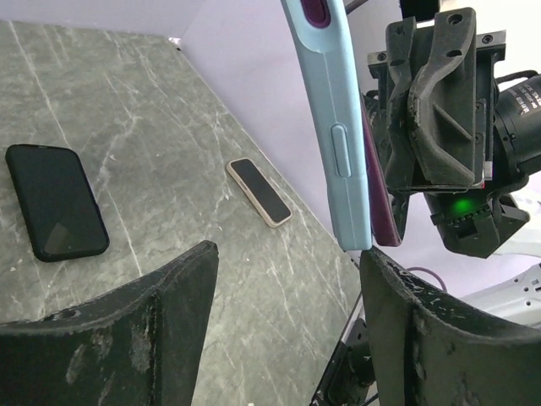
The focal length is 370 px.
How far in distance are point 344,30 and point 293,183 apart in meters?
0.805

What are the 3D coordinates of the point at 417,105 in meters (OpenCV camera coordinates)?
(0.056, -0.037, 0.134)

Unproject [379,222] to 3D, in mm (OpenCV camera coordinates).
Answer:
(36, 6, 117)

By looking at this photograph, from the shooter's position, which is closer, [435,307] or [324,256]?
[435,307]

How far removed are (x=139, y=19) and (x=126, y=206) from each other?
442mm

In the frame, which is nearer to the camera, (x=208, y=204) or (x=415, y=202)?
(x=208, y=204)

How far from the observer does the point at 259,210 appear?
0.688 meters

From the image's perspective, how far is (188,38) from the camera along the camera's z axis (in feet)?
2.883

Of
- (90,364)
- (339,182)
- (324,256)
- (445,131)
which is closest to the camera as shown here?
(90,364)

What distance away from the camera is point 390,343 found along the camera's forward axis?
3.61 inches

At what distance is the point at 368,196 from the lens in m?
0.103

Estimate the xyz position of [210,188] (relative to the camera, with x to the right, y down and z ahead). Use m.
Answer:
(-0.103, -0.025, 0.642)

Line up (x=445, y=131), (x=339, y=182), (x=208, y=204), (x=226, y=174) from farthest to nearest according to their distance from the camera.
(x=226, y=174) → (x=208, y=204) → (x=445, y=131) → (x=339, y=182)

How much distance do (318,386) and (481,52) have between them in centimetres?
50.1

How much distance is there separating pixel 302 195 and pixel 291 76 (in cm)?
27.2

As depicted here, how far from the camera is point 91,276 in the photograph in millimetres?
426

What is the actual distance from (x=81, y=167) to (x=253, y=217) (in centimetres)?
28.8

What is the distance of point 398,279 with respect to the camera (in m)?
0.097

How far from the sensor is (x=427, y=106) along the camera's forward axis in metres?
0.148

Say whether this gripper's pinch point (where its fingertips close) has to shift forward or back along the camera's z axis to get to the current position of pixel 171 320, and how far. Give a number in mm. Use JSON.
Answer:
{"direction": "back", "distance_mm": 50}

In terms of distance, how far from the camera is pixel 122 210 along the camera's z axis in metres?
0.503

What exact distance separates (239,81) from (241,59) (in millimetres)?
48

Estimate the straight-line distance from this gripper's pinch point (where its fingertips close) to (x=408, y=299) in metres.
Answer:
0.070

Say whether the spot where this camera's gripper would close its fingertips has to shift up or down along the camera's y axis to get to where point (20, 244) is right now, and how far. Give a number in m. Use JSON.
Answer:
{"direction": "down", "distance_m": 0.025}

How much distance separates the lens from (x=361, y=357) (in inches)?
23.25

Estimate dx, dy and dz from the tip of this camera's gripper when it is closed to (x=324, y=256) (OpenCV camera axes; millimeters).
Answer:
(104, 92, 597)
